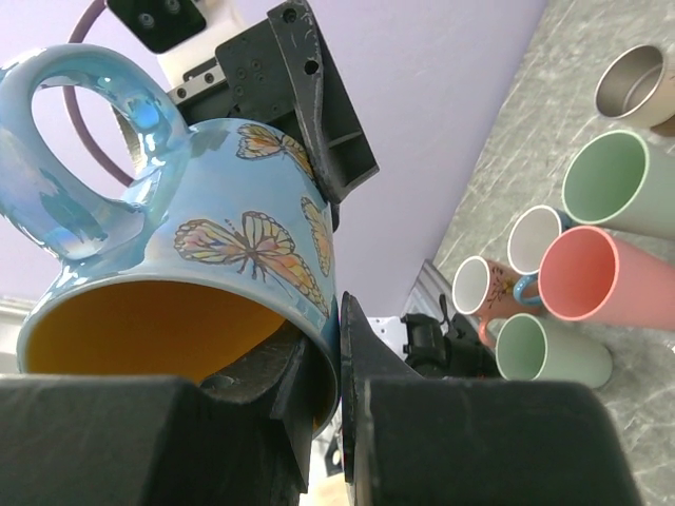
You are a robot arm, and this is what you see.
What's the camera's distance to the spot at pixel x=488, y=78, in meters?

0.78 meters

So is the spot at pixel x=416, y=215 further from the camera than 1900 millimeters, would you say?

no

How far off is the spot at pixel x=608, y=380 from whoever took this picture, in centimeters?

45 centimeters

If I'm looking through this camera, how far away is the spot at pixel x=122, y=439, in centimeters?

3 centimeters

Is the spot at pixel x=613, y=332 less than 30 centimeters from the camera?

no

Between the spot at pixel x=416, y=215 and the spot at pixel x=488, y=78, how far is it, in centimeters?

29 centimeters

